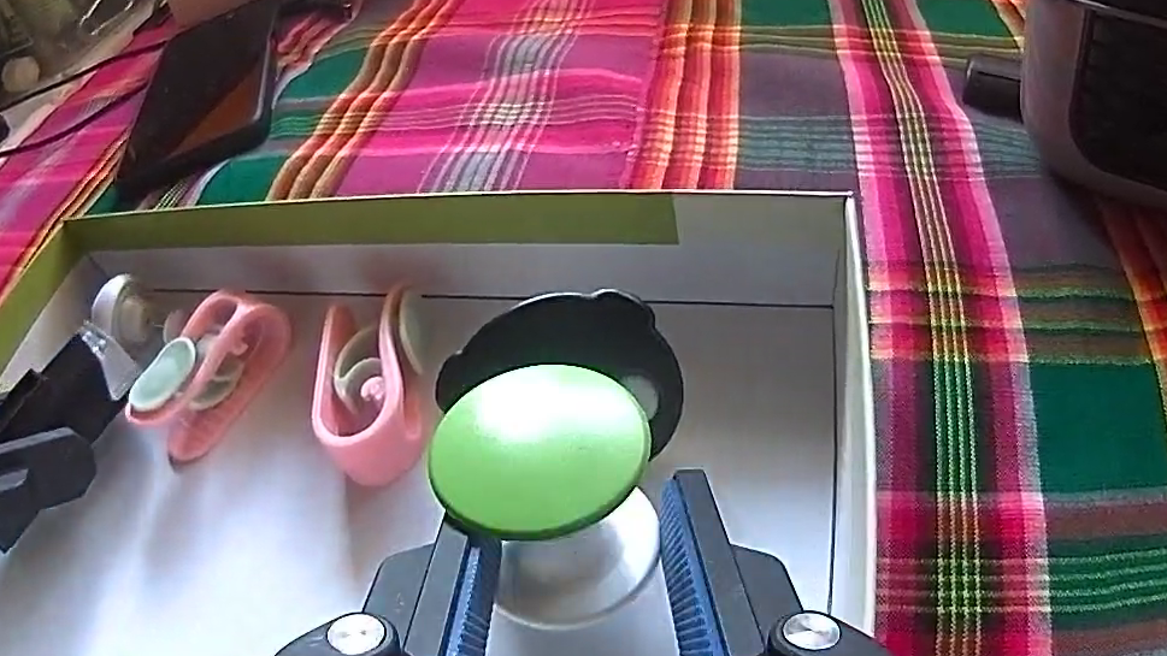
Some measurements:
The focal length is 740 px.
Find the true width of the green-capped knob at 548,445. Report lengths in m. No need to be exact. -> 0.03 meters
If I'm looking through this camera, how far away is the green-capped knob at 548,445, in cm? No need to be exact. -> 11 centimeters
